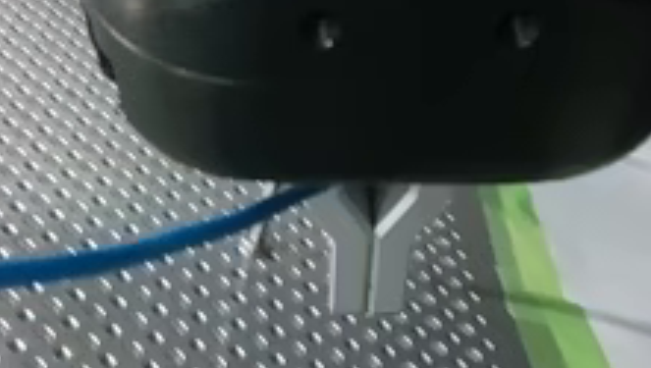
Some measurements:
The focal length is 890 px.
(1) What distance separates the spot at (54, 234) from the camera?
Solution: From the lens, the spot at (54, 234) is about 0.460 m away.
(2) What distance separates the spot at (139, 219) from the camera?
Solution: From the lens, the spot at (139, 219) is about 0.492 m away.
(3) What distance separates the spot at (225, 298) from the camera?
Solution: From the lens, the spot at (225, 298) is about 0.456 m away.
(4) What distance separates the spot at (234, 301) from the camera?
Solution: From the lens, the spot at (234, 301) is about 0.458 m away.
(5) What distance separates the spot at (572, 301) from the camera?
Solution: From the lens, the spot at (572, 301) is about 0.550 m away.
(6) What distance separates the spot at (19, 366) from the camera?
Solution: From the lens, the spot at (19, 366) is about 0.380 m away.
